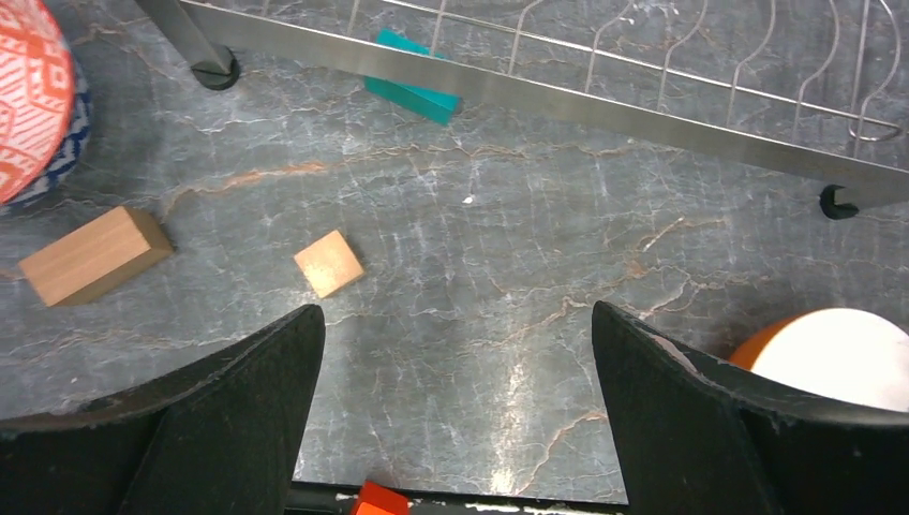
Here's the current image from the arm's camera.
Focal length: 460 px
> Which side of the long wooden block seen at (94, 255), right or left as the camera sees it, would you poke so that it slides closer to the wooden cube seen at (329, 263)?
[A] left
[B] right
[A] left
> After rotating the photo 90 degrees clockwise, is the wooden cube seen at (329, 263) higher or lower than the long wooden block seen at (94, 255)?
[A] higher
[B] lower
[B] lower
